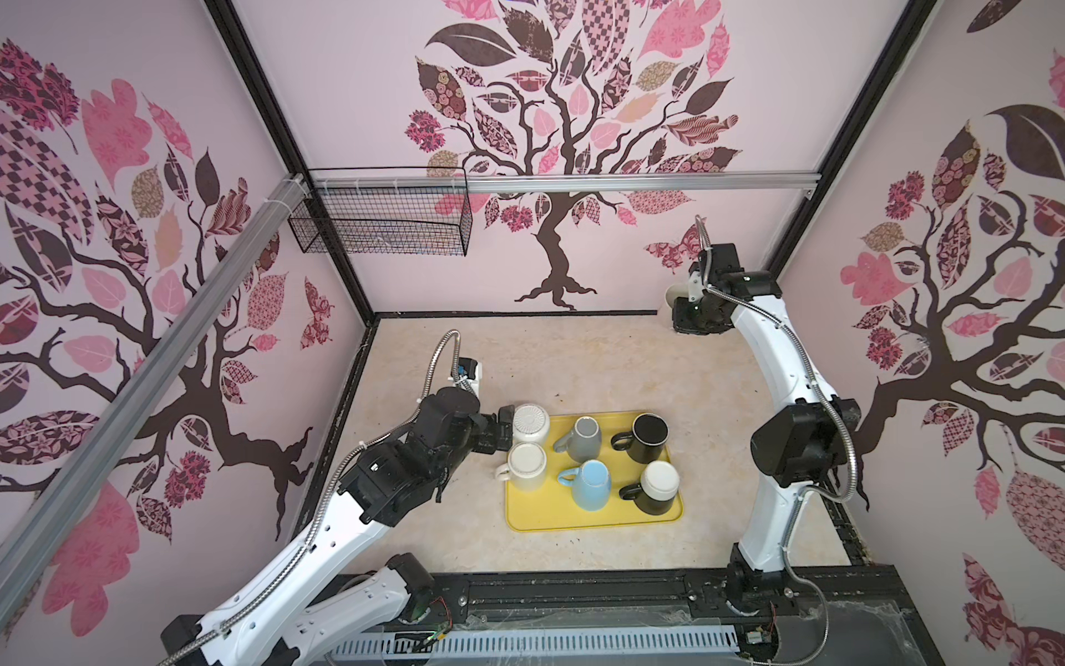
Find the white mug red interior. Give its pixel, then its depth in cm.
(525, 462), 85.1 cm
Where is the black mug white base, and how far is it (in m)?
(655, 493), 0.797 m
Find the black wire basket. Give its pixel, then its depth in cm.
(366, 206), 96.0 cm
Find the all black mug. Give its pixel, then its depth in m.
(645, 442), 0.861 m
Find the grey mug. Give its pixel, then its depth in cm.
(583, 444), 86.8 cm
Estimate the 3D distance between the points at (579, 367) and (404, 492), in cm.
73.6
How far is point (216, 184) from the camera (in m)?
0.697
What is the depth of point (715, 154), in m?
0.926
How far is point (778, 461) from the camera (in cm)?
53.4
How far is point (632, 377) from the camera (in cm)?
108.7
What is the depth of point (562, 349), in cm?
115.7
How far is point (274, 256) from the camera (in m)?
0.845
